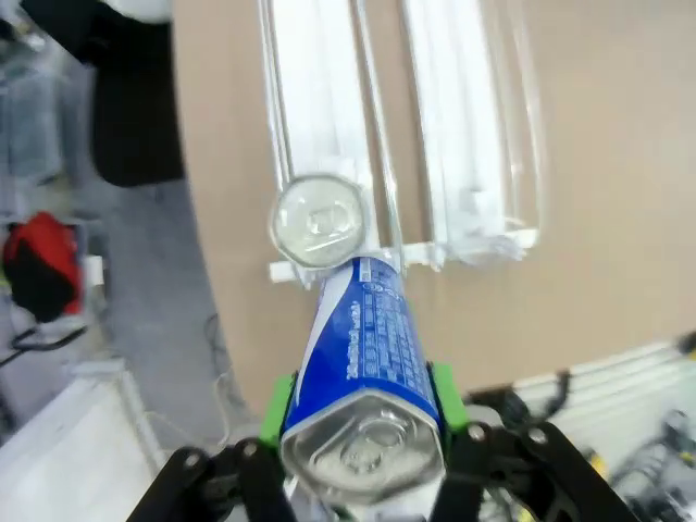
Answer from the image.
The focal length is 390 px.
Operator: I'd like the distance from the camera to the white dispenser at (468, 129).
Robot: 0.318m
Operator: I'd like the distance from the camera to point (509, 96).
Robot: 0.314m
Operator: Can you tell me whether point (65, 27) or point (367, 482) is closer to the camera?
Robot: point (367, 482)
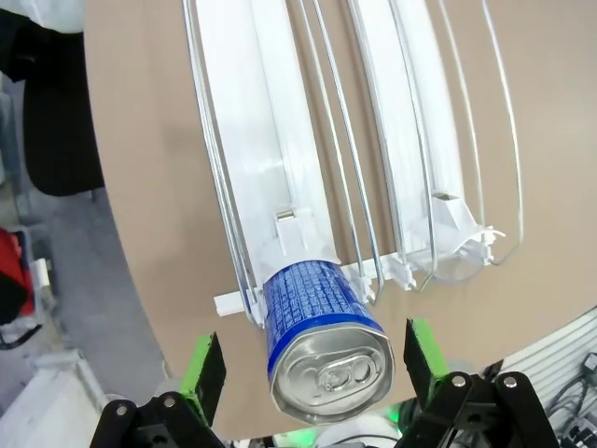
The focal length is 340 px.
Operator: I'd like the distance from the camera to point (310, 203).
Robot: 0.244m
Operator: I'd like the distance from the camera to point (44, 216).
Robot: 1.028m
Operator: Can you tell me whether point (586, 222) or point (133, 14) is closer to the camera?
Robot: point (133, 14)
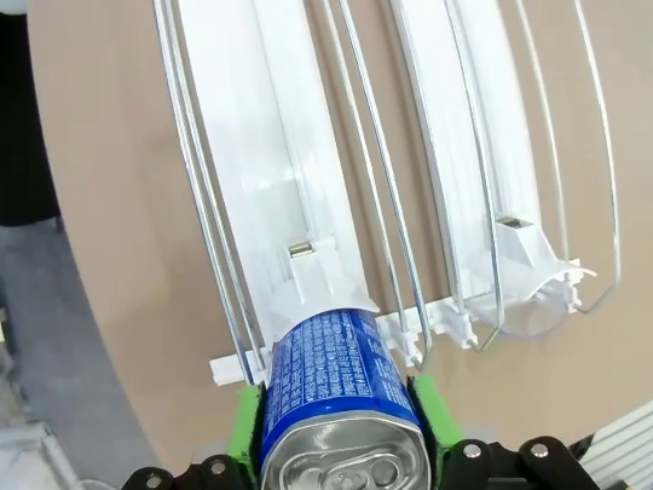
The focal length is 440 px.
Operator: I'd like the distance from the camera to the white pusher block at (524, 246).
Robot: 0.209m
Operator: I'd like the distance from the camera to the can at (340, 411).
Robot: 0.105m
Operator: Can you tell me whether point (639, 297) or point (298, 480) is closer to the camera?
Robot: point (298, 480)
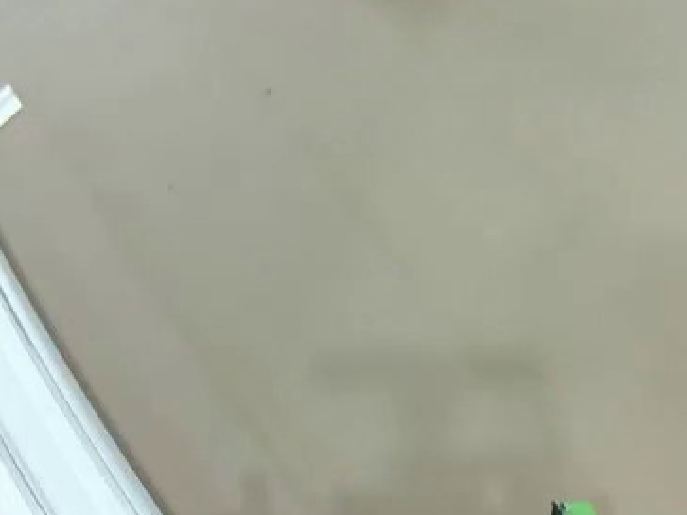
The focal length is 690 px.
Operator: I'd like the distance from the camera to point (670, 0).
Robot: 0.263m
Operator: I'd like the distance from the camera to point (464, 311).
Robot: 0.246m
